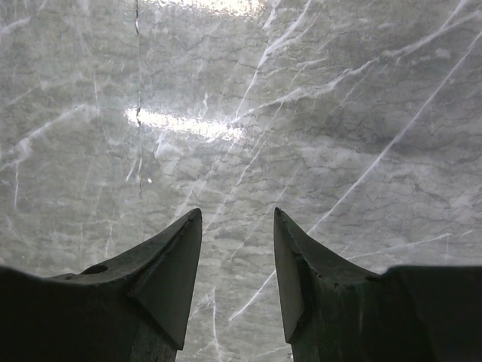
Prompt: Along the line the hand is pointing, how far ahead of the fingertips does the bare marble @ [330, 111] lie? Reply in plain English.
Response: Close to 86 mm.

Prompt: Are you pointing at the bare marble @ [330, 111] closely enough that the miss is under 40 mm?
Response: No.

